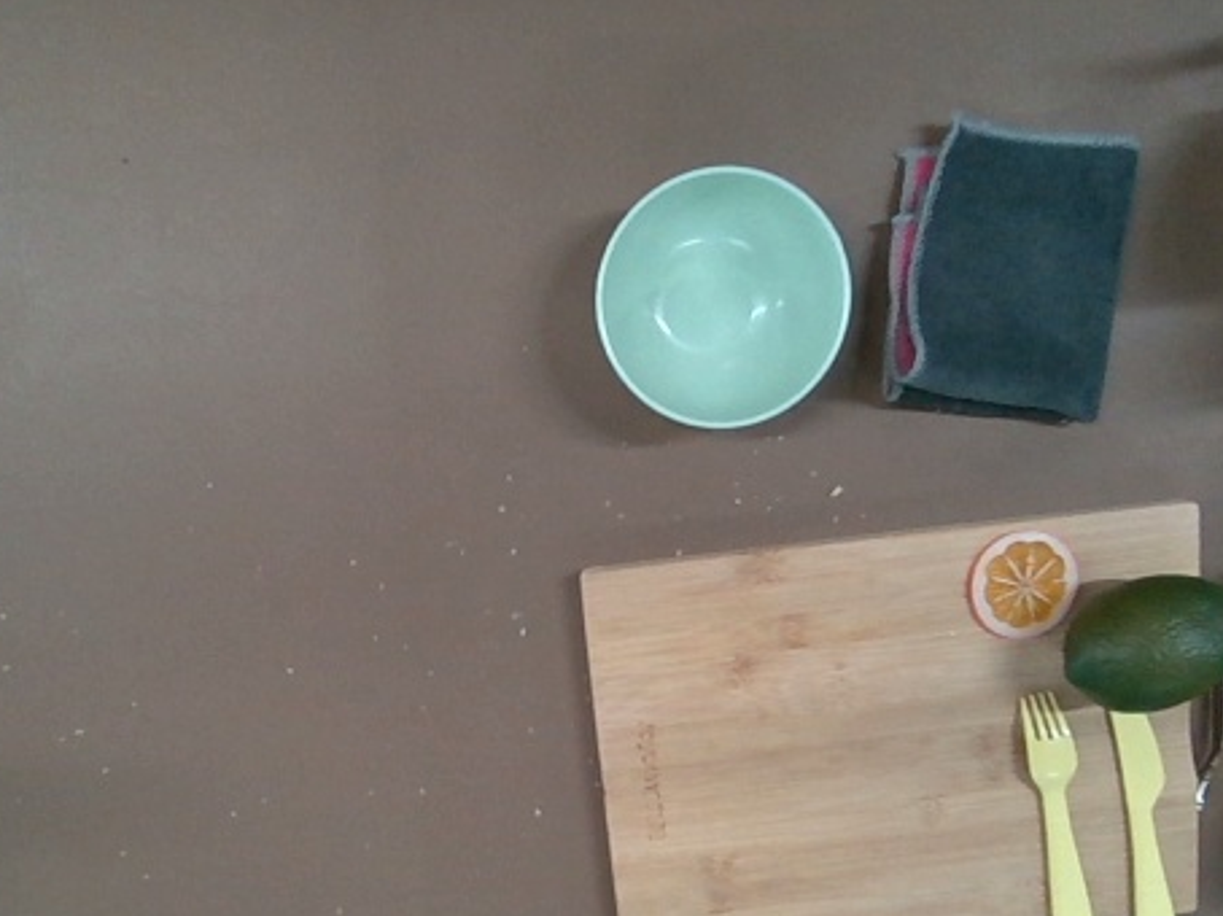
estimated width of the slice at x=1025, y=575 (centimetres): 6
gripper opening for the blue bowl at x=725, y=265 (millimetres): 120
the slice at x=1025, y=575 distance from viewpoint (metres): 0.55
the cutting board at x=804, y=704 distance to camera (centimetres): 57
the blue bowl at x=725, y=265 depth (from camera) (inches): 21
